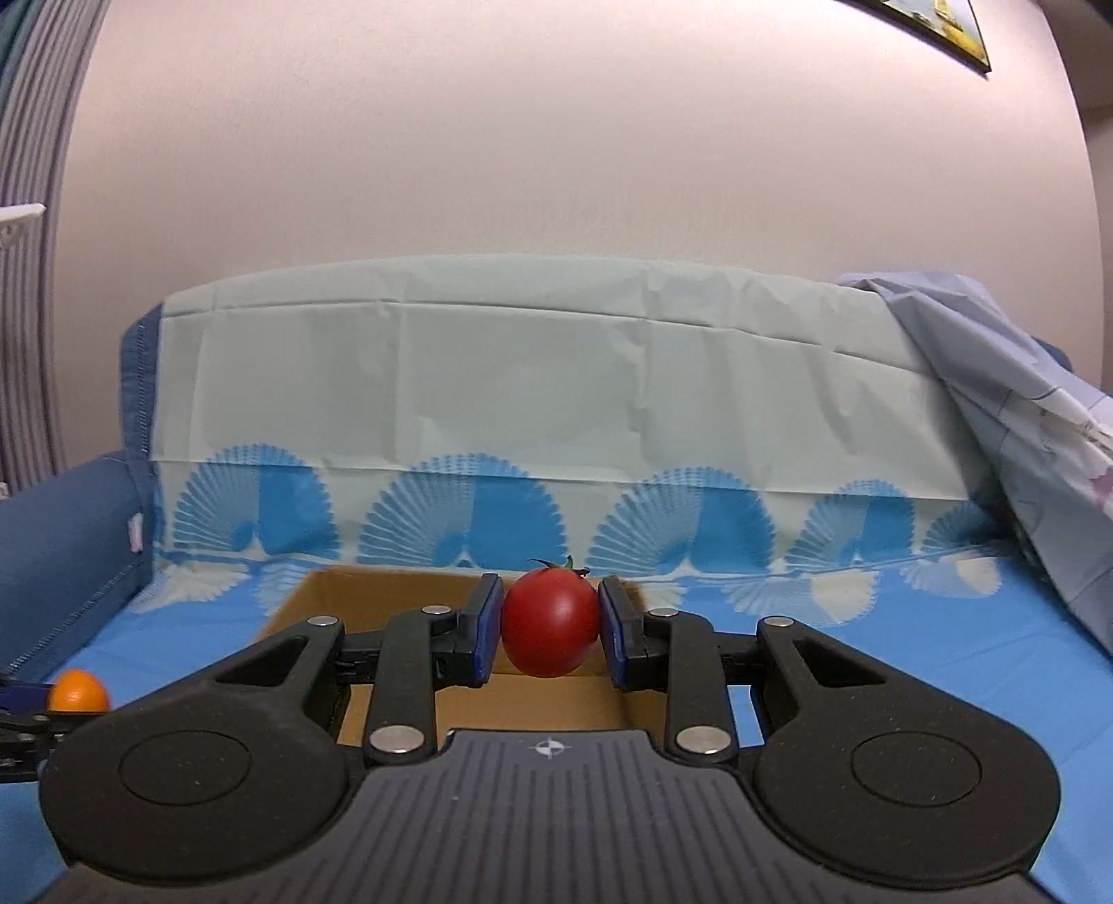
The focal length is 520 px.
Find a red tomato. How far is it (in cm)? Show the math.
Position in the image: (550, 610)
Opposite edges: (537, 569), (563, 674)
Apparent span = √((563 − 537)² + (674 − 569)²) = 108 px
Actual span ≈ 2.7 cm
Depth = focal length × actual span ÷ apparent span = 520 × 2.7 ÷ 108 = 13.0 cm
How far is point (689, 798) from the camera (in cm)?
4.6
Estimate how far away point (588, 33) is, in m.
0.694
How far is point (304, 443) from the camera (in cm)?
64.0
